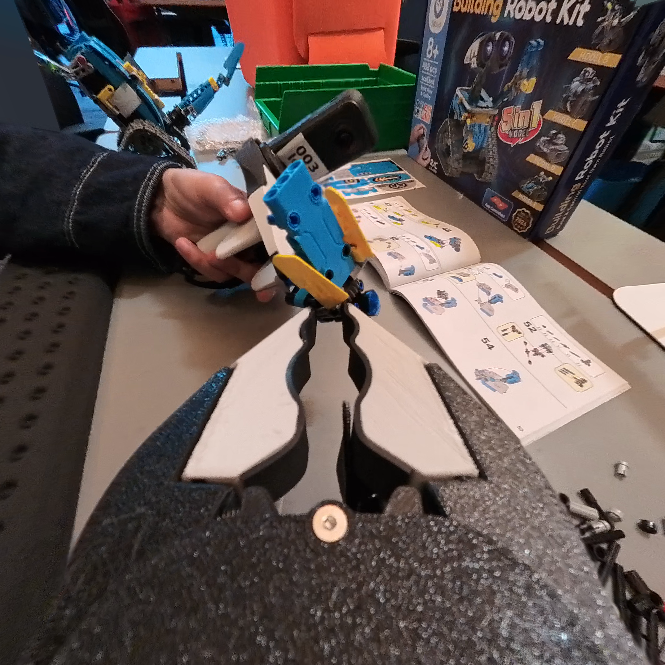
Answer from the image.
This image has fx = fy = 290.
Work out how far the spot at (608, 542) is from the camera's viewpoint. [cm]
16.9
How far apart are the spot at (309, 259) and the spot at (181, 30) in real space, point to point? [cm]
329.6
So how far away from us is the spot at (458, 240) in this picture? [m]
0.347
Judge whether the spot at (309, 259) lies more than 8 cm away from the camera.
Yep
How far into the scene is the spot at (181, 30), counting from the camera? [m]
2.249
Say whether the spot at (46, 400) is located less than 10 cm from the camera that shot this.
Nope
